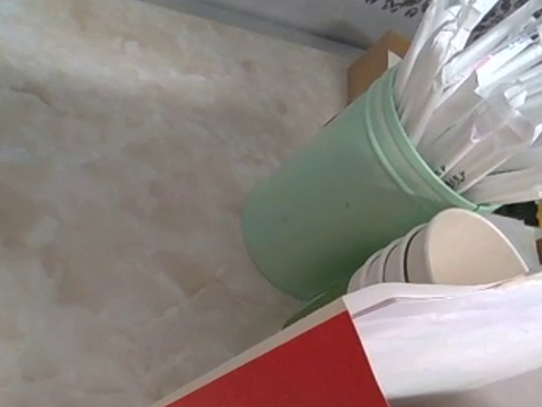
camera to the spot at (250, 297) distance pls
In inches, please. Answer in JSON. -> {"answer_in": 17.3}
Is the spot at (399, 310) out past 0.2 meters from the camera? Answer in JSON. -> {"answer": false}
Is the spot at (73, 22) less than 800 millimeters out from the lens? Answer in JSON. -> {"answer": true}
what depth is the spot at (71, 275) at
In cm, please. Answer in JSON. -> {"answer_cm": 36.7}
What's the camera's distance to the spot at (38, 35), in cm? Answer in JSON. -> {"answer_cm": 44.2}
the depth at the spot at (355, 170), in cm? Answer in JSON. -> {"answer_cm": 38.3}
